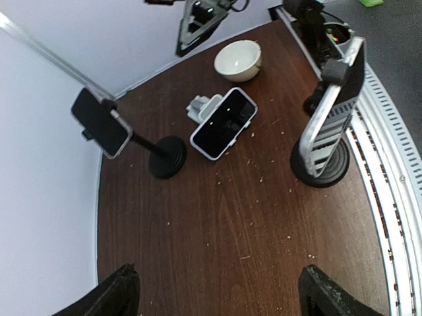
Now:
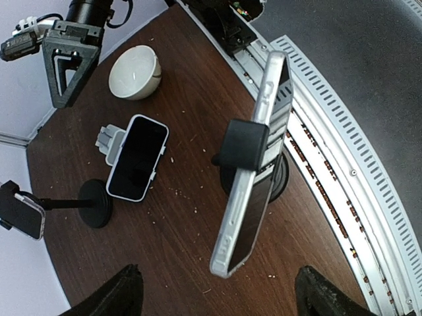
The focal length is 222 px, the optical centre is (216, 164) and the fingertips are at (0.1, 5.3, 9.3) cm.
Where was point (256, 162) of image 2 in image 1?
[342, 79]
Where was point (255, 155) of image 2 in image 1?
[341, 77]
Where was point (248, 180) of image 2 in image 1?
[334, 90]
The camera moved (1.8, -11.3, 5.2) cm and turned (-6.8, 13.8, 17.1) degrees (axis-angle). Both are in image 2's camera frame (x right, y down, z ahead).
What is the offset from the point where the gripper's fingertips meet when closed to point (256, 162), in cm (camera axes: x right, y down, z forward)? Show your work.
Same point in image 1: (342, 79)
Lens distortion: too large to triangulate
Depth ~ 11.4 cm
Right of the camera = (x - centre x) * depth / focal length = (256 - 216) * 11.4 / 222 = 2.1 cm
Down from the camera = (y - centre y) * depth / focal length = (162 - 164) * 11.4 / 222 = -0.1 cm
From the fingertips = (right, down, depth) - fingertips = (2.1, -0.1, 11.4) - (0.1, 5.3, 9.3) = (2.0, -5.4, 2.1) cm
If I closed now, would that point be between the fingertips? no
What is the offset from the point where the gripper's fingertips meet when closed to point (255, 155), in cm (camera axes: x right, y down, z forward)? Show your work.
Same point in image 1: (341, 77)
Lens distortion: too large to triangulate
Depth ~ 11.4 cm
Right of the camera = (x - centre x) * depth / focal length = (255 - 216) * 11.4 / 222 = 2.0 cm
Down from the camera = (y - centre y) * depth / focal length = (155 - 164) * 11.4 / 222 = -0.5 cm
From the fingertips = (right, down, depth) - fingertips = (2.0, -0.5, 11.4) - (0.1, 5.3, 9.3) = (1.9, -5.8, 2.1) cm
If I closed now, would that point be between the fingertips? no
